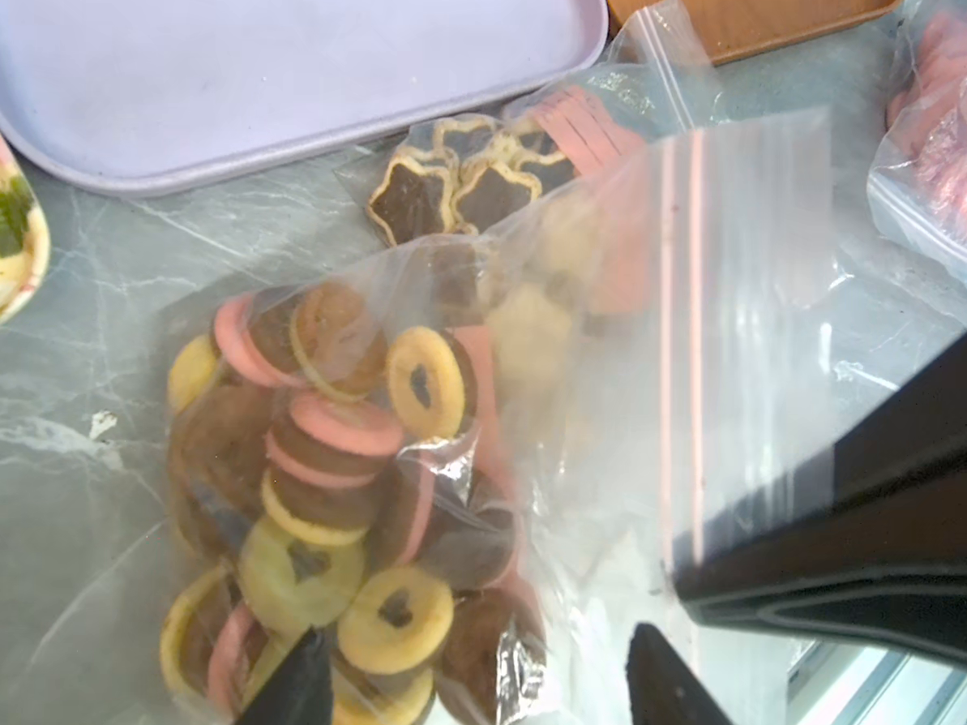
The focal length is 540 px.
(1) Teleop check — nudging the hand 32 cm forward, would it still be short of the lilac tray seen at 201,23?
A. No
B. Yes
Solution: A.
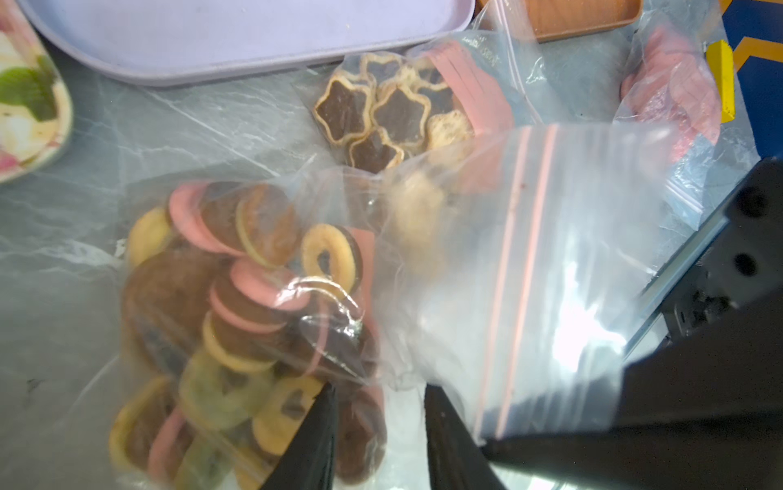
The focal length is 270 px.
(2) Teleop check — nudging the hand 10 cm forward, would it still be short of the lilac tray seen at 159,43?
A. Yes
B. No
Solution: B.
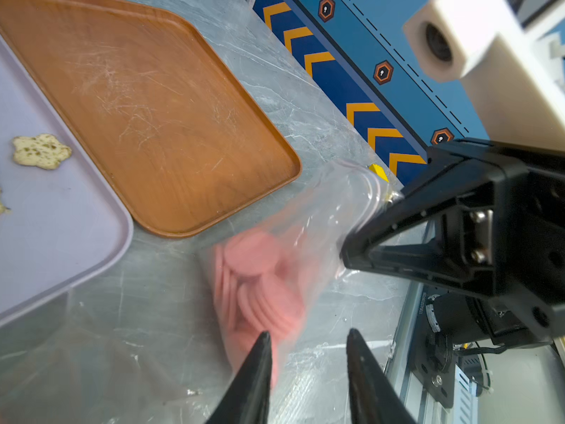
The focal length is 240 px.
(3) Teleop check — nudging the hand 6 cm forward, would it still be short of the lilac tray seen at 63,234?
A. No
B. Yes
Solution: B.
